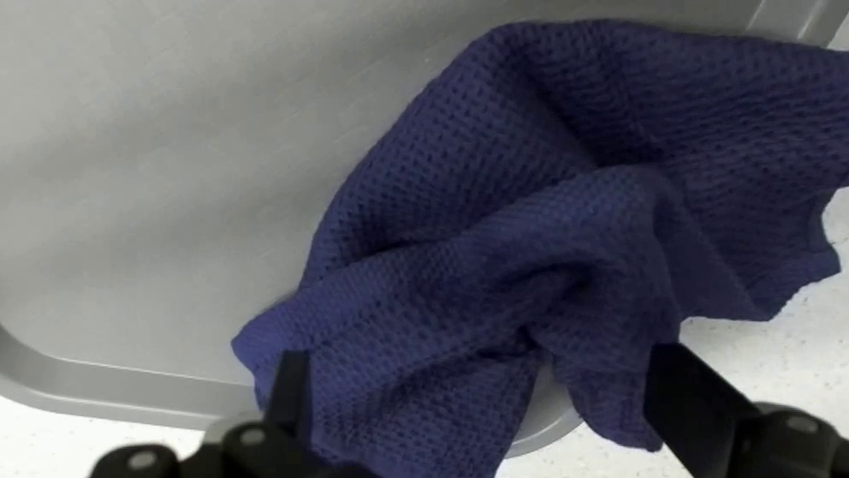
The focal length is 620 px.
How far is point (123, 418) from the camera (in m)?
0.297
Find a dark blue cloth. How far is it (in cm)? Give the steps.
Pixel: (582, 200)
Opposite edges: (429, 84), (677, 336)
Span in pixels = sqrt((677 - 429)^2 + (336 - 84)^2) = 354 px
Physical span: about 12.3 cm
Depth = focal length * physical span / span in pixels = 620 * 12.3 / 354 = 21.5 cm
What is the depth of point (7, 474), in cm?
33.6
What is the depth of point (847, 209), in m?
0.267
